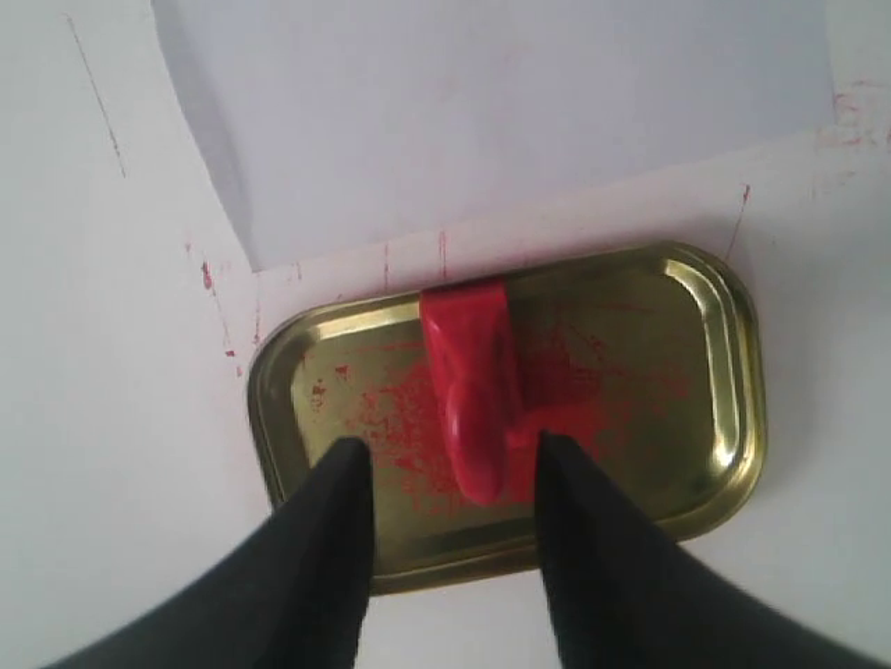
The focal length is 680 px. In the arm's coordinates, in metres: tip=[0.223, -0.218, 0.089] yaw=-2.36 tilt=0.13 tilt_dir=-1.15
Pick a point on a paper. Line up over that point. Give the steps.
Paper: at (354, 121)
Going straight down, the gripper lands at: (446, 424)
Offset right in the picture ~ -0.021 m
Offset up in the picture ~ 0.063 m
Picture right, in the arm's axes = (cos(yaw), sin(yaw)) = (cos(-2.36), sin(-2.36)) = (-0.710, -0.704)
Picture up, in the arm's axes = (-sin(yaw), cos(yaw)) = (0.704, -0.710)
Move = offset right * picture right + offset up * picture up = -0.021 * (-0.710, -0.704) + 0.063 * (0.704, -0.710) = (0.059, -0.030) m
Goal = tip + move = (0.223, -0.218) + (0.059, -0.030) = (0.282, -0.248) m
Length of the move = sqrt(0.059**2 + (-0.030)**2) = 0.066 m
Lined up to begin with (within 0.02 m)? 0.066 >= 0.02, so no
